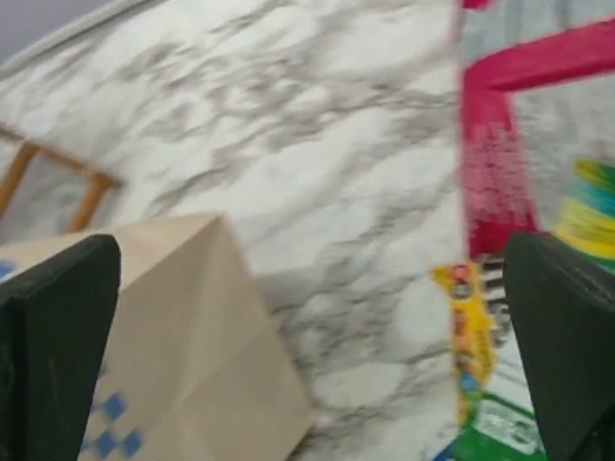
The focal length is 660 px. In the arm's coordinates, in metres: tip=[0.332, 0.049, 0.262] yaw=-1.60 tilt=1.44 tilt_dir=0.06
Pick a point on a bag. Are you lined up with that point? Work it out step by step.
Bag: pixel (148, 402)
Going straight down, the gripper lands at: (596, 404)
Error right in the image ≈ -0.184 m
Error up in the image ≈ 0.004 m
Image right, in the arm's axes = (cos(yaw), sin(yaw)) = (cos(-1.60), sin(-1.60)) = (-0.029, -1.000)
Image up, in the arm's axes = (-sin(yaw), cos(yaw)) = (1.000, -0.029)
Move = error right · image right + error up · image up = -0.184 · (-0.029, -1.000) + 0.004 · (1.000, -0.029) = (0.009, 0.184) m
New position = tip + move = (0.332, 0.049) + (0.009, 0.184) = (0.341, 0.233) m
Distance to move = √(0.009² + 0.184²) = 0.184 m
Lined up (within 0.02 m)? 0.184 ≥ 0.02, so no
